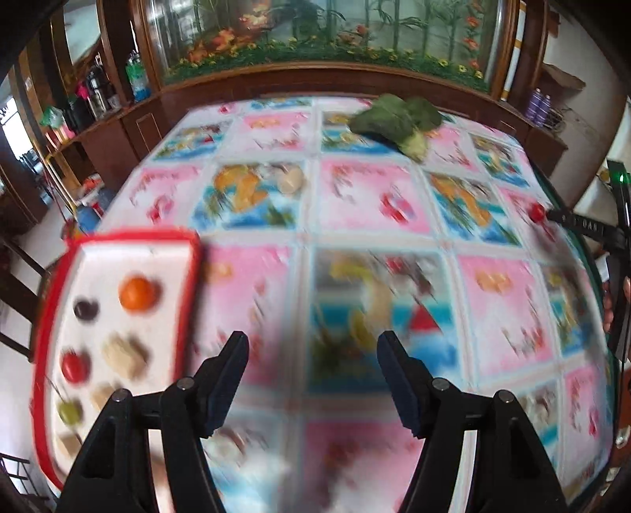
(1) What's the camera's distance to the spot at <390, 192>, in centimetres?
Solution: 26.0 centimetres
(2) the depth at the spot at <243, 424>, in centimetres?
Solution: 14.3 centimetres
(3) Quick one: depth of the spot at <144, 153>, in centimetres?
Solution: 99.5 centimetres
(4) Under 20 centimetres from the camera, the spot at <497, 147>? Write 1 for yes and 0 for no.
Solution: 0
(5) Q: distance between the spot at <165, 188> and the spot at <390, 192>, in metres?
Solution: 0.294 metres
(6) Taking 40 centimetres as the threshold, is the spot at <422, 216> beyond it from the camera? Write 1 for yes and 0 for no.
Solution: 0
